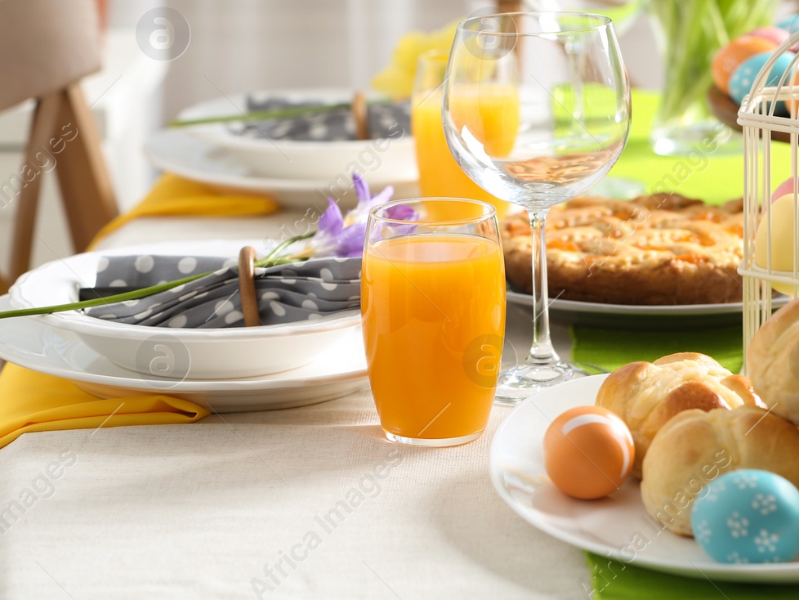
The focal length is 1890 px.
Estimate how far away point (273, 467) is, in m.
0.931
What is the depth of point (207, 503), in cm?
89.4
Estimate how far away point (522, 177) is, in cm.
100.5
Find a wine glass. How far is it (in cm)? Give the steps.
Location: (536, 135)
Edge pixels: (536, 15), (536, 391)
Size in pixels = 391 - 15 = 376 px
Real size ≈ 20.1 cm
Depth = focal length · real size / size in pixels = 1890 · 20.1 / 376 = 101.0 cm
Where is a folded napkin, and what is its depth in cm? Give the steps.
Location: (222, 289)
Edge pixels: (78, 294), (361, 289)
Size in pixels = √((361 - 78)² + (294 - 289)²) = 283 px
Real size ≈ 15.1 cm
Depth = focal length · real size / size in pixels = 1890 · 15.1 / 283 = 100.8 cm
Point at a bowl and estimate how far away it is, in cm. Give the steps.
Location: (176, 340)
Edge pixels: (10, 291), (354, 335)
Size in pixels = √((354 - 10)² + (335 - 291)²) = 347 px
Real size ≈ 17.9 cm
Depth = focal length · real size / size in pixels = 1890 · 17.9 / 347 = 97.5 cm
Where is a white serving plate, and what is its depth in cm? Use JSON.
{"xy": [684, 553], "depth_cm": 81.7}
